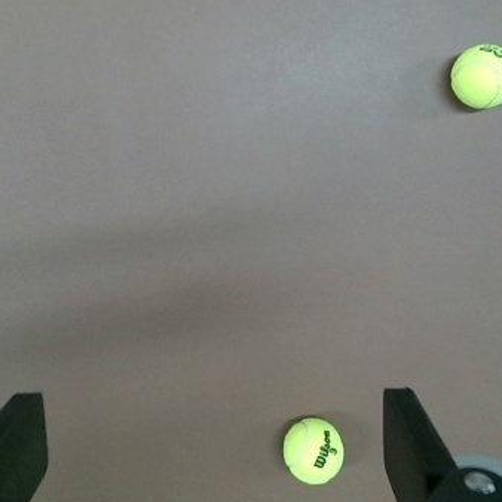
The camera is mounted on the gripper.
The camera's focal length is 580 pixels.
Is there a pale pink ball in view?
No
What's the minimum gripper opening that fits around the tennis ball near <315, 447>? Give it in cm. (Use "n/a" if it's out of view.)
6.8
